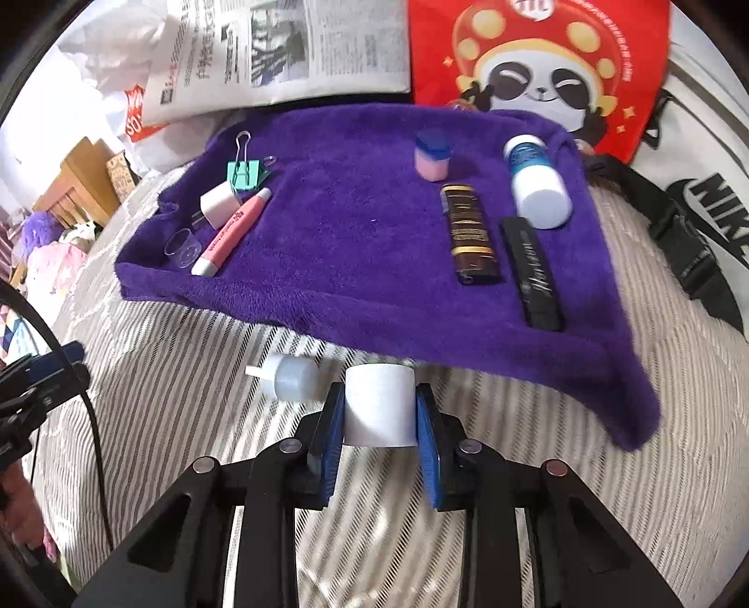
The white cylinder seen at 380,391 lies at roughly 10 cm from the camera.
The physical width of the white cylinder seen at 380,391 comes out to 3 cm.
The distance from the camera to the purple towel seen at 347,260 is 17 cm.
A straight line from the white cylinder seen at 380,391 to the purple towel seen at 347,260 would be 9 cm long.
